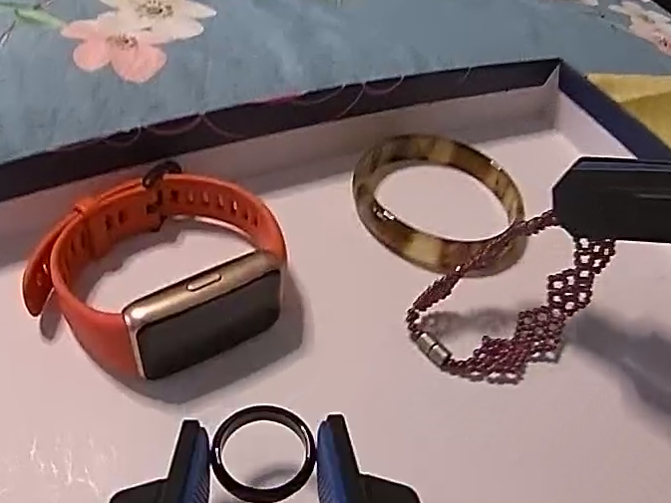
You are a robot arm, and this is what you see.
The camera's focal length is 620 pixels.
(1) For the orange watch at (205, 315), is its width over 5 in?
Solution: No.
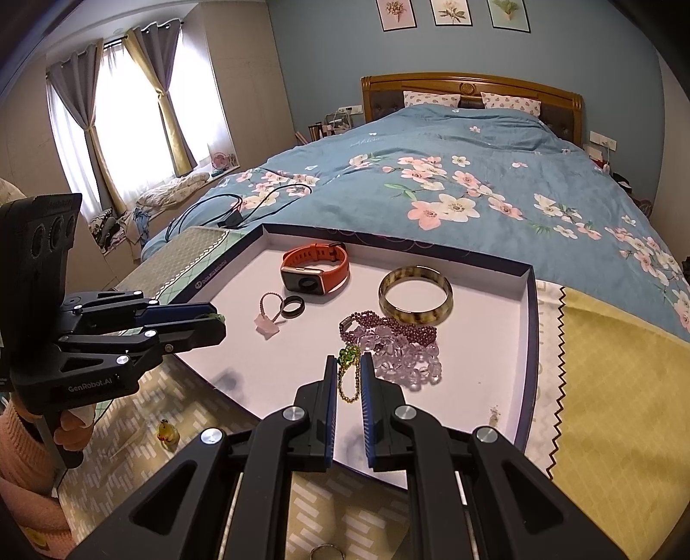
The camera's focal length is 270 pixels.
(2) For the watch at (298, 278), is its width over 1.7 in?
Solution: Yes.
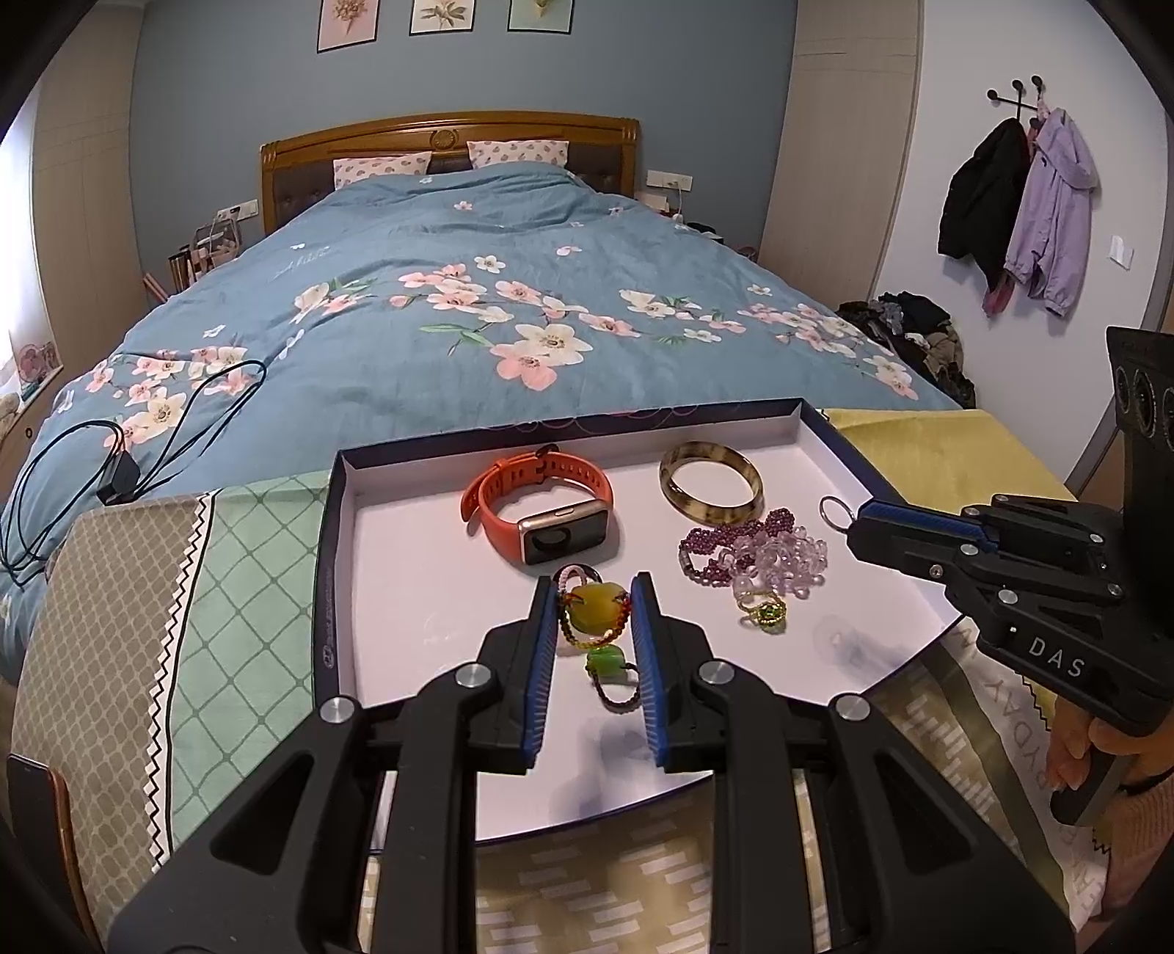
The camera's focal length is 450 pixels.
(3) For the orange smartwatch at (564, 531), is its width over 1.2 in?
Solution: Yes.
